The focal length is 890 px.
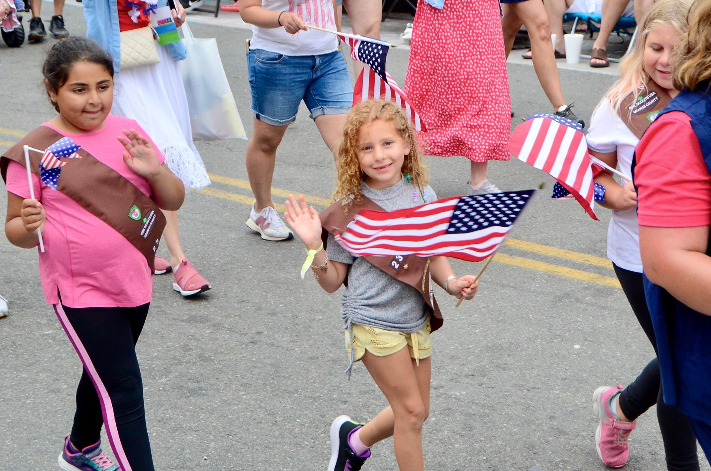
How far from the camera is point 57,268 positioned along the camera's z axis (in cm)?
277

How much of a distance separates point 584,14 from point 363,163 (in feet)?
27.0

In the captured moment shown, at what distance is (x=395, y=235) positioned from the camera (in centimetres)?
266

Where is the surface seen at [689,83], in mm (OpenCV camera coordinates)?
(657, -299, 1756)

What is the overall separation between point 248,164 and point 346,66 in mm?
809

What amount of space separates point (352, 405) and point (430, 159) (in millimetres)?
3523

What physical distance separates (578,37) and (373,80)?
242 inches

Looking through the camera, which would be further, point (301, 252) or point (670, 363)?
point (301, 252)

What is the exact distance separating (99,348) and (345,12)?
11.3 m

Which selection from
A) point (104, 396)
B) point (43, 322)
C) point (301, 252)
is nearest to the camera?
point (104, 396)

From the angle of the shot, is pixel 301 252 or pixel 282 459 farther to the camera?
pixel 301 252

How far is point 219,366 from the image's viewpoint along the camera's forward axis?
3.94 metres

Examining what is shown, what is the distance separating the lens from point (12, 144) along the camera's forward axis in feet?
23.7

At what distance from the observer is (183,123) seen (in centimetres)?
476

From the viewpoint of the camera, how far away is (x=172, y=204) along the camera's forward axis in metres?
2.95

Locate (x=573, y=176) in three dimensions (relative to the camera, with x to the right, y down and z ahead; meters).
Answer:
(0.66, -0.18, 2.70)

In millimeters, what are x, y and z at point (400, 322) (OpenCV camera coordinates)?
(138, 266, 2740)

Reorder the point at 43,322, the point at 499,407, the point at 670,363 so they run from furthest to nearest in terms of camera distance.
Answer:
1. the point at 43,322
2. the point at 499,407
3. the point at 670,363

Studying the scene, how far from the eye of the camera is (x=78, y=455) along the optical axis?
310cm

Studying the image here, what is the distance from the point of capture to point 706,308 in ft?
5.59

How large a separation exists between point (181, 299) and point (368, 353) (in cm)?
211

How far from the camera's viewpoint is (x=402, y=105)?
12.6 ft

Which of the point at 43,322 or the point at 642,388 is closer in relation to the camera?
the point at 642,388
